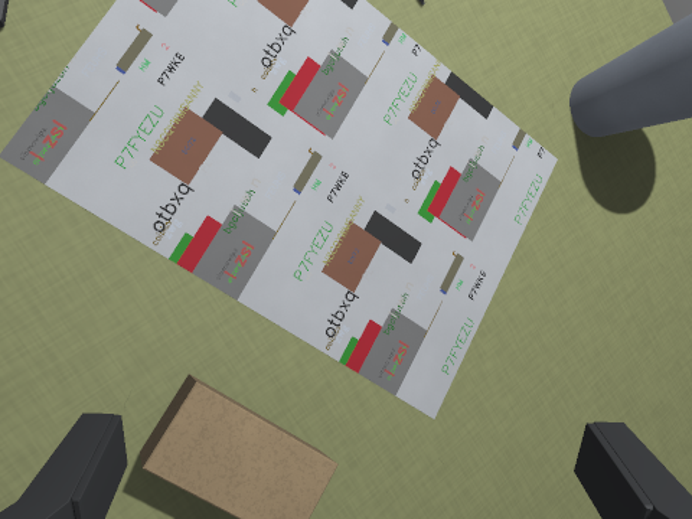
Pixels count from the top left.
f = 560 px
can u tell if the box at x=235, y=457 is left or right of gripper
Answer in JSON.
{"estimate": "left"}
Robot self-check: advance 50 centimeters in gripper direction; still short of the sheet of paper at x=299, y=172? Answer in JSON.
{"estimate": false}
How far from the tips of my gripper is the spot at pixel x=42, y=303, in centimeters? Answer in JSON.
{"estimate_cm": 23.5}
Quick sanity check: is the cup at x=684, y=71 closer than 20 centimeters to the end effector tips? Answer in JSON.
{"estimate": false}
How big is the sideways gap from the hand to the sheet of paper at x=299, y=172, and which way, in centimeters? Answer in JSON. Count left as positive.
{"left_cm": 1.5}
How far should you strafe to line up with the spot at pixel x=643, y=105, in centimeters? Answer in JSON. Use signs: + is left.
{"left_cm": -20.8}
